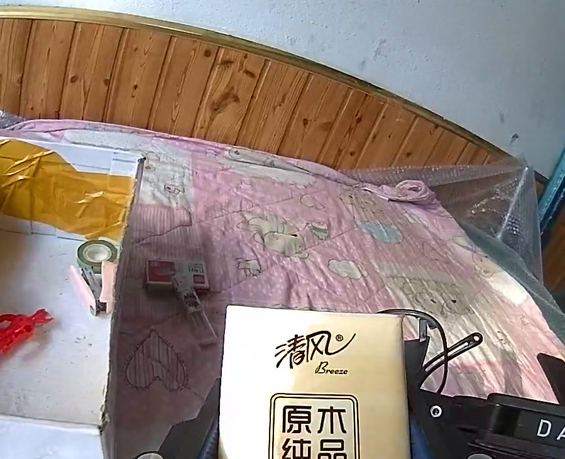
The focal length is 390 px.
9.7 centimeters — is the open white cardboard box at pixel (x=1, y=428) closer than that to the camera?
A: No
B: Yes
A
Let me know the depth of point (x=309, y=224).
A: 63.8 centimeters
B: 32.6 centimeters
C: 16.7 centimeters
A
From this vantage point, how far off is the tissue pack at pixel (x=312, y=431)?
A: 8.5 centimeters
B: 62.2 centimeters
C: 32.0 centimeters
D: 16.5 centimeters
A
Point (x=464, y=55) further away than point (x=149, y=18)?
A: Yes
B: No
A
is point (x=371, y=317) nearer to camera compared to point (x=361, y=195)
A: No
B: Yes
B
